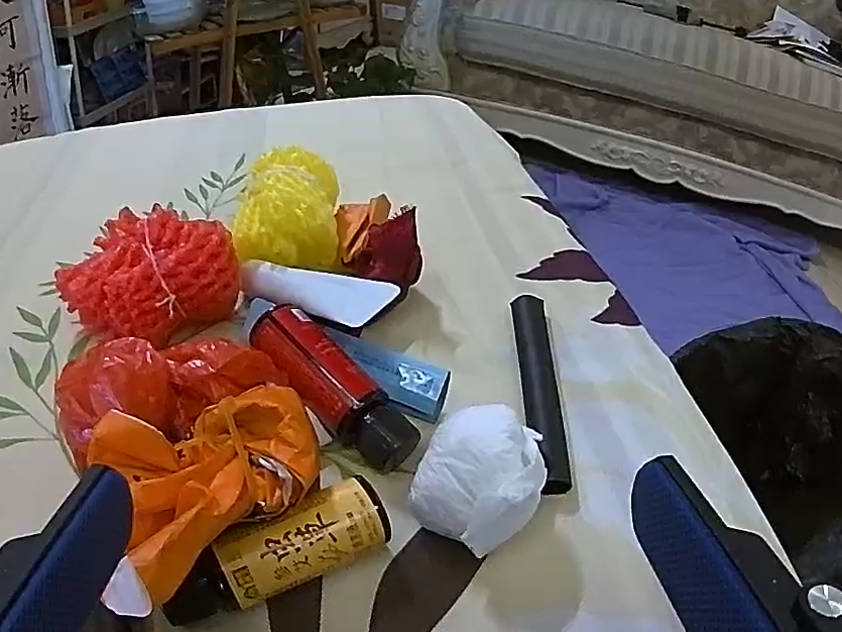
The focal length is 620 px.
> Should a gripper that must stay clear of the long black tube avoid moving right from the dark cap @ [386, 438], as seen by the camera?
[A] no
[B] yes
[B] yes
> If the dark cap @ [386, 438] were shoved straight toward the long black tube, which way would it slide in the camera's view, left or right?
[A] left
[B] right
[B] right
